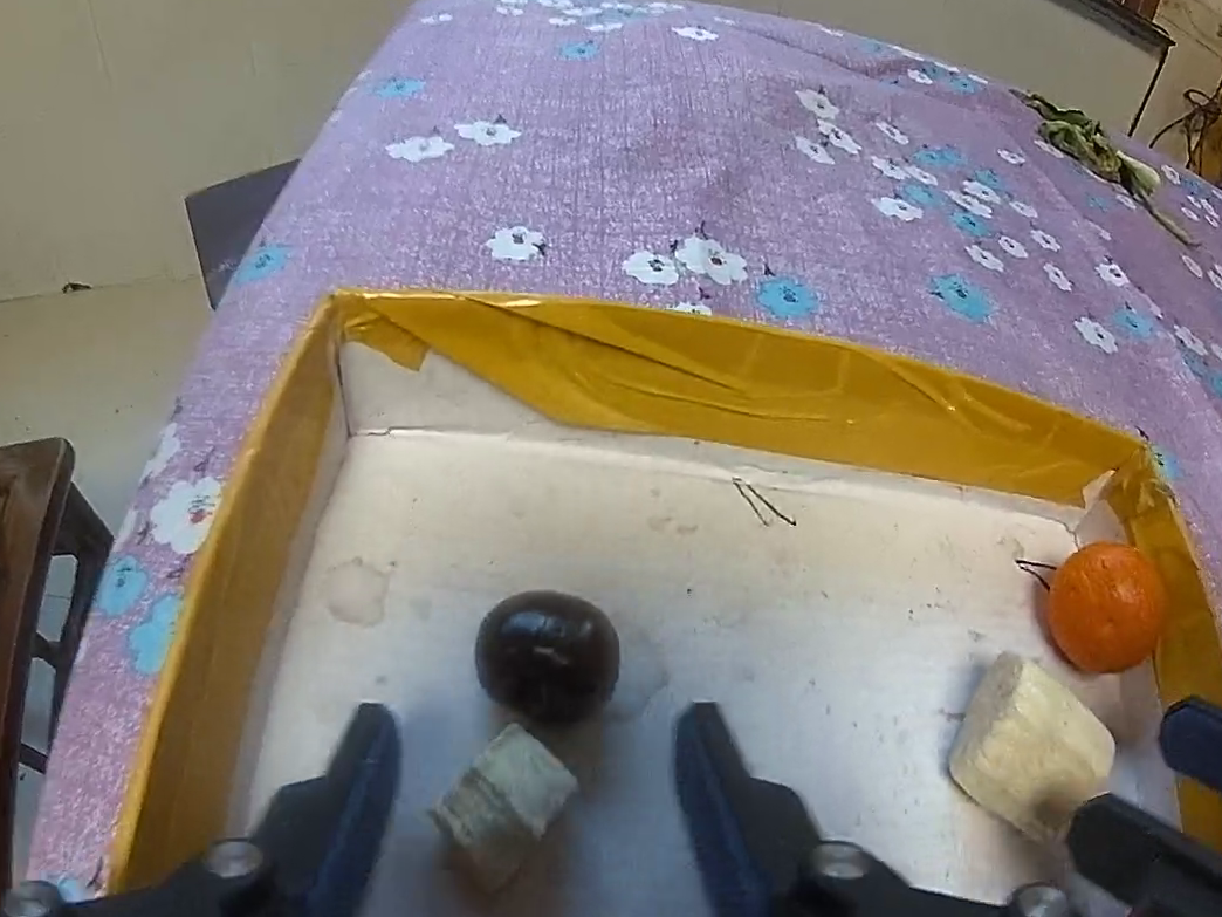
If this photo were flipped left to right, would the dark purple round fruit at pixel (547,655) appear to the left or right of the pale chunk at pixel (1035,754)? right
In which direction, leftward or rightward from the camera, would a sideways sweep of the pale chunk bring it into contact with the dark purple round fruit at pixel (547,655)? leftward
